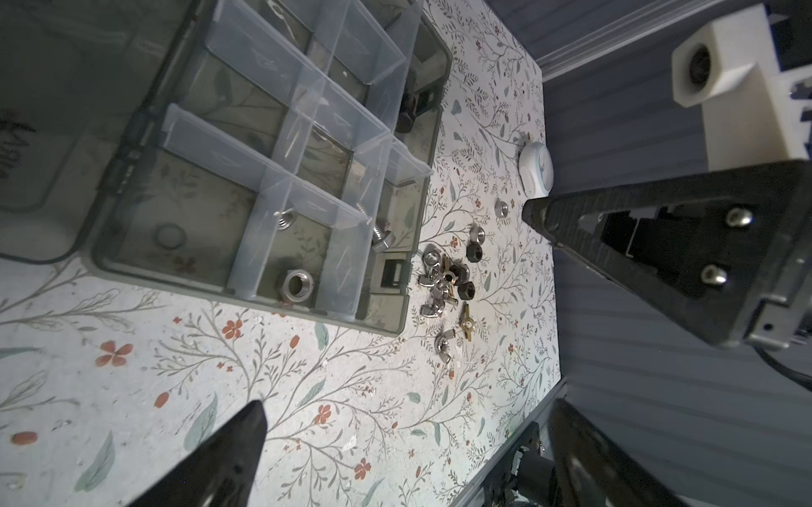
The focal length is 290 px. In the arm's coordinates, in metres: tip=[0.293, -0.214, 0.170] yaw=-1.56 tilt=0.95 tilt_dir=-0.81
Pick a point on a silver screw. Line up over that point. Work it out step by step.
Silver screw: at (714, 275)
Going straight down, the gripper lands at: (245, 350)
Error right in the picture ≈ 0.094 m
Error up in the picture ≈ 0.045 m
Picture right, in the arm's axes = (cos(yaw), sin(yaw)) = (cos(-1.56), sin(-1.56)) = (0.011, -1.000)
Picture up, in the arm's axes = (-sin(yaw), cos(yaw)) = (1.000, 0.011)
Move = error right * picture right + error up * picture up = 0.094 * (0.011, -1.000) + 0.045 * (1.000, 0.011) = (0.046, -0.094) m
Goal = tip + move = (0.293, -0.214) + (0.046, -0.094) = (0.339, -0.308) m
Distance to move = sqrt(0.046^2 + (-0.094)^2) = 0.105 m
Lined up before moving (within 0.02 m)? 0.105 >= 0.02, so no
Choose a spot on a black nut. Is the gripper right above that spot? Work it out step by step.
Black nut: at (475, 249)
Going straight down, the gripper lands at: (245, 350)
Error right in the picture ≈ 0.292 m
Error up in the picture ≈ 0.096 m
Picture right, in the arm's axes = (cos(yaw), sin(yaw)) = (cos(-1.56), sin(-1.56)) = (0.011, -1.000)
Picture up, in the arm's axes = (-sin(yaw), cos(yaw)) = (1.000, 0.011)
Move = error right * picture right + error up * picture up = 0.292 * (0.011, -1.000) + 0.096 * (1.000, 0.011) = (0.099, -0.291) m
Goal = tip + move = (0.293, -0.214) + (0.099, -0.291) = (0.392, -0.505) m
Distance to move = sqrt(0.099^2 + (-0.291)^2) = 0.307 m
Lined up (within 0.02 m)? 0.307 >= 0.02, so no
